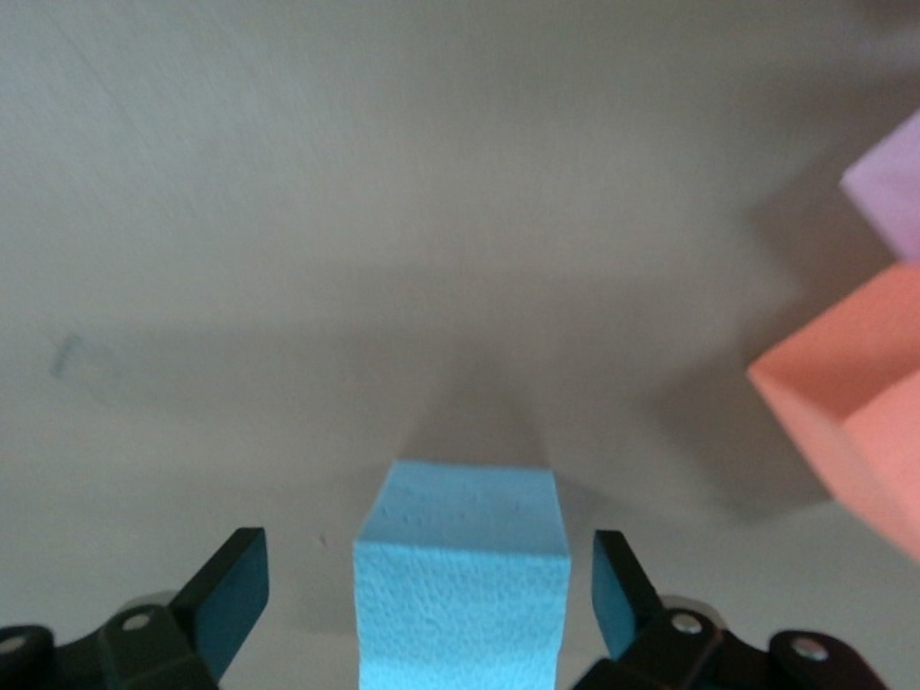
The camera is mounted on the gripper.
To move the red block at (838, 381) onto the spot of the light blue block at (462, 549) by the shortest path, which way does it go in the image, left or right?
Left.
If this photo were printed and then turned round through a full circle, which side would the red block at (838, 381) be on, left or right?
Right.
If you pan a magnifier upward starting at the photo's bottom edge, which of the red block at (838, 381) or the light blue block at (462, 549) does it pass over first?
The light blue block.
